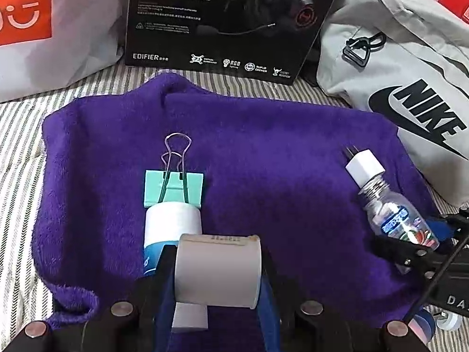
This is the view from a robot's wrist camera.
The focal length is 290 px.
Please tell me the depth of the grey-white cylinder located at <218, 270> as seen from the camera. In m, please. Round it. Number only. 0.10
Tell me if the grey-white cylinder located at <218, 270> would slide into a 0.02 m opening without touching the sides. No
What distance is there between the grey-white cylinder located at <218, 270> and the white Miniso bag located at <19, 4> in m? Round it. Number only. 0.22
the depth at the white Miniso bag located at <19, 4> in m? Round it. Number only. 0.14
